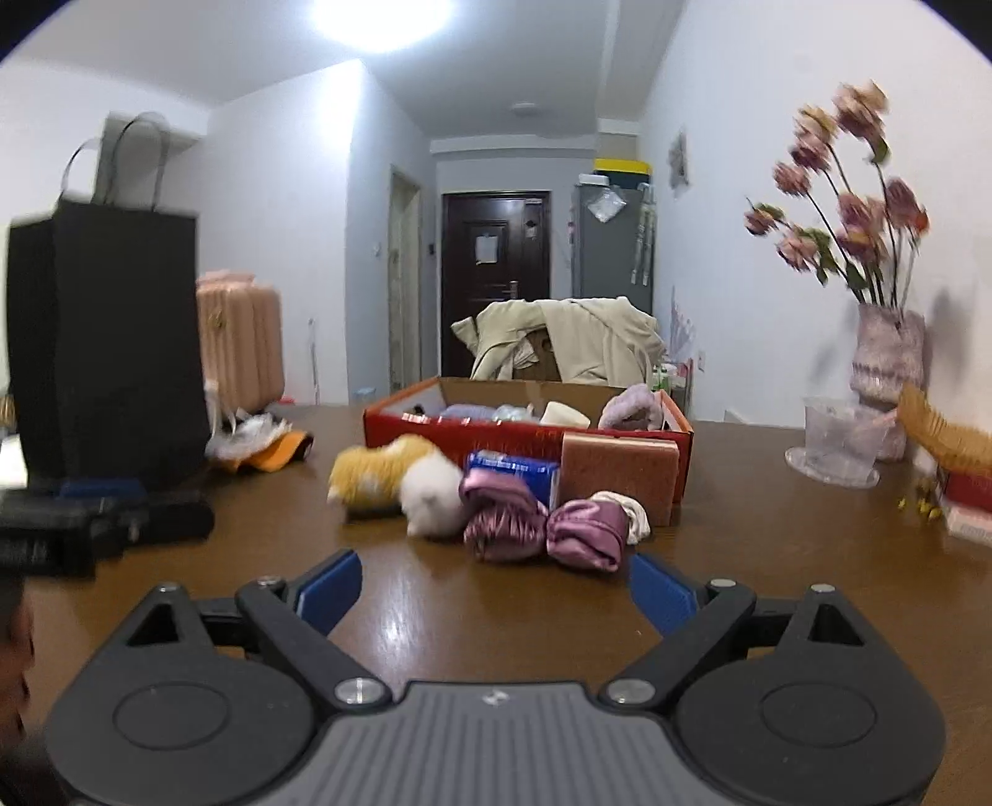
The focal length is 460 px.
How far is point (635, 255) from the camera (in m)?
2.844
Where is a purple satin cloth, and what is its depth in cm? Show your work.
Position in the image: (587, 532)
Edges: (546, 529), (626, 538)
Apparent size = √((626 - 546)² + (538 - 529)²) = 81 px
Real size ≈ 5.5 cm
Depth = focal length × real size / apparent size = 460 × 5.5 / 81 = 31.2 cm
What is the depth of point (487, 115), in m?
3.409
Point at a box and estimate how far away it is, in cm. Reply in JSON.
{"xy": [401, 421], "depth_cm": 45.4}
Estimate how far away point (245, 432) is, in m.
0.568
